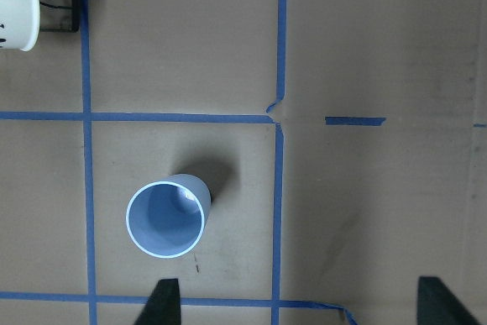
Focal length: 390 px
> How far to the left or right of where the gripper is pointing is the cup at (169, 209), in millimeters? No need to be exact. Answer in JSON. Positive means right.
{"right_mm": -139}
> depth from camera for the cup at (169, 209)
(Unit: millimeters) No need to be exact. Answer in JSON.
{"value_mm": 482}
